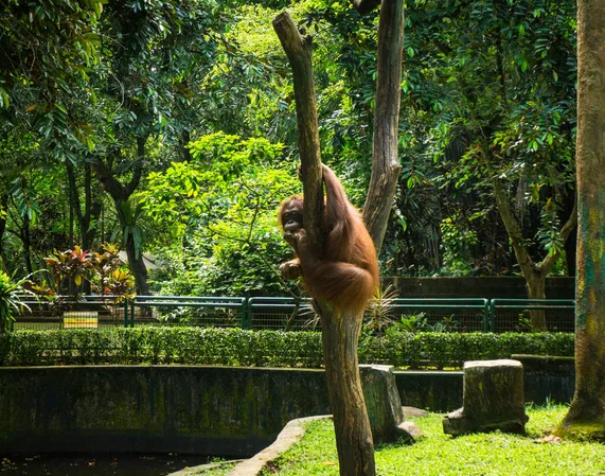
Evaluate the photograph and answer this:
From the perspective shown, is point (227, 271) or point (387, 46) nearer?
point (387, 46)

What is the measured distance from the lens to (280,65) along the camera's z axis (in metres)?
11.3

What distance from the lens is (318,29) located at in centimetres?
1224

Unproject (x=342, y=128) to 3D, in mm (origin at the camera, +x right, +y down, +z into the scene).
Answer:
(577, -1564, 11295)

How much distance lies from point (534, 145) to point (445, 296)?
395 cm

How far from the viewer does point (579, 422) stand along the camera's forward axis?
6.23 metres

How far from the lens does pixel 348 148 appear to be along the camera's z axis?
1202 centimetres

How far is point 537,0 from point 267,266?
219 inches

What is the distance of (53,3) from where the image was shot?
6595mm

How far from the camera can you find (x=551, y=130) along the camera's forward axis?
8936 mm

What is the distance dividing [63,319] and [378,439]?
6.10 m

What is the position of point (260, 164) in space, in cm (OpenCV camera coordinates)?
(-68, -117, 1265)

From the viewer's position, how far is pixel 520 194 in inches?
541

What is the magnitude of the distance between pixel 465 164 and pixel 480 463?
8227 millimetres

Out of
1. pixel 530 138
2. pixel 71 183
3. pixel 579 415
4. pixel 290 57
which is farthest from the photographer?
pixel 71 183

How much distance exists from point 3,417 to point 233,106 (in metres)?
10.2

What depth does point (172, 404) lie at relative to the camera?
9.99 metres

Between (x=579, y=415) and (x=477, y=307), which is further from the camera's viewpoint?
(x=477, y=307)

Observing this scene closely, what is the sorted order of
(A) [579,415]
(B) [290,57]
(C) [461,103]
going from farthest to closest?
(C) [461,103] > (A) [579,415] > (B) [290,57]

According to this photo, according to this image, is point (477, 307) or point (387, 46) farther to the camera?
point (477, 307)

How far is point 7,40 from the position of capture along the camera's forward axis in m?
7.19

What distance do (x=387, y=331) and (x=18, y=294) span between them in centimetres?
556

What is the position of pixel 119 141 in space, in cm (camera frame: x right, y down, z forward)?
(-449, -236, 1932)
